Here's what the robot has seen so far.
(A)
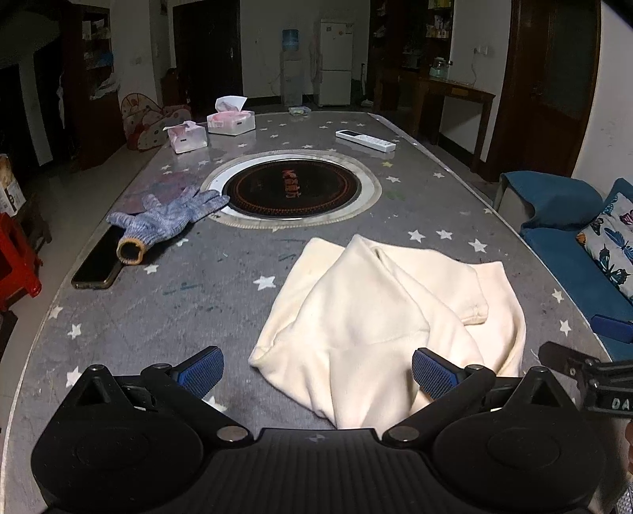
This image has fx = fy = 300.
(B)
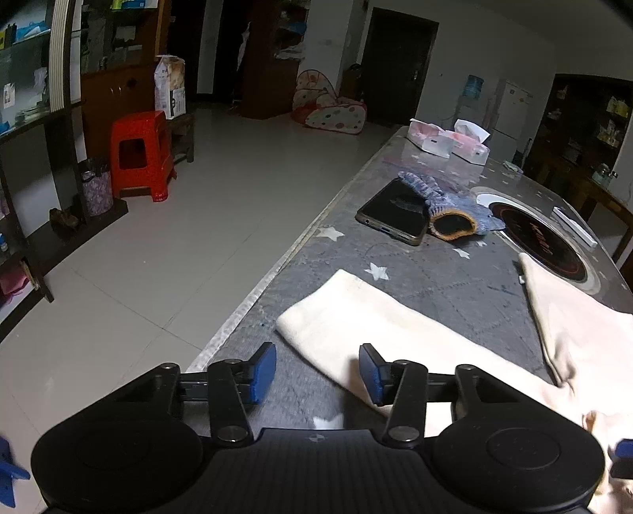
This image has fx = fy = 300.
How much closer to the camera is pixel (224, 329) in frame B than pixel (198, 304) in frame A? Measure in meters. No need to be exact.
0.10m
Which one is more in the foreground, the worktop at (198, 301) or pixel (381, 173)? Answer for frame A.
the worktop at (198, 301)
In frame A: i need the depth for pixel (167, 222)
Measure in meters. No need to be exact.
0.37m
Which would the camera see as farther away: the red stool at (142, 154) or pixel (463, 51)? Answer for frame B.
pixel (463, 51)
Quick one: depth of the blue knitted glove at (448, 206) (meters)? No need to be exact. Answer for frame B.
0.31m
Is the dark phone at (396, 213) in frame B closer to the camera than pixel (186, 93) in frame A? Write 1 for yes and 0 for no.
1
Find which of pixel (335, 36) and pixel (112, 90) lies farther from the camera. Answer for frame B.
pixel (335, 36)
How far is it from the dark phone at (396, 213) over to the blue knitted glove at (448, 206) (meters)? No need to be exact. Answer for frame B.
0.06m
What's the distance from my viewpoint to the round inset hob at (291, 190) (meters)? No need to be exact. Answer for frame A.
0.47m
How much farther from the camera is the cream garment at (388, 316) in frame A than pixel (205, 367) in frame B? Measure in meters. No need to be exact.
0.03m
